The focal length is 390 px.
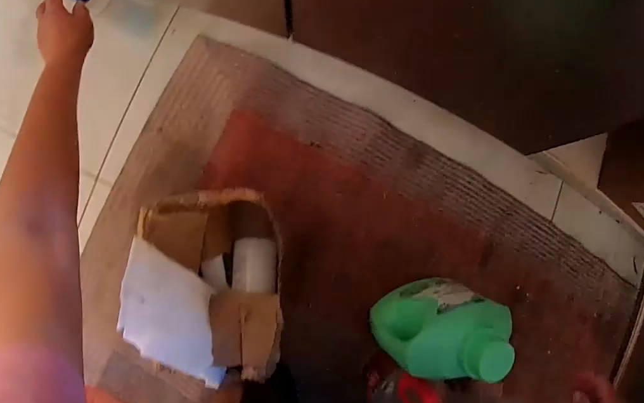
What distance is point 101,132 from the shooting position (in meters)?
0.605

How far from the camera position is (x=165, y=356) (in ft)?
1.402

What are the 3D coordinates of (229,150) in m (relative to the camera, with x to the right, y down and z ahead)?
(-0.149, -0.084, 0.620)

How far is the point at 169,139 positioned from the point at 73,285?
41.2 centimetres

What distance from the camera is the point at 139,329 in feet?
1.339

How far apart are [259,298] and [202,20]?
0.493 meters

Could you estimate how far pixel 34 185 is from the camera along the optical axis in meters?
0.257

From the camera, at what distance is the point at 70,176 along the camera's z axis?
31.1 cm

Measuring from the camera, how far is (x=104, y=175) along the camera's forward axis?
60.8 cm

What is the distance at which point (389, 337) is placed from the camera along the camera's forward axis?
494 mm

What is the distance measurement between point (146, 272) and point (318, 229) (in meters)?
0.279

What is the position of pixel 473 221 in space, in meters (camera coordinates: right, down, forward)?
(0.271, 0.033, 0.654)

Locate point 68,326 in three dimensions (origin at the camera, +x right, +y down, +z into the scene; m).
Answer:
(-0.171, 0.089, 0.217)

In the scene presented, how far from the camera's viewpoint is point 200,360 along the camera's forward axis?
457 millimetres

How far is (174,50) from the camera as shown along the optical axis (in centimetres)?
62.6
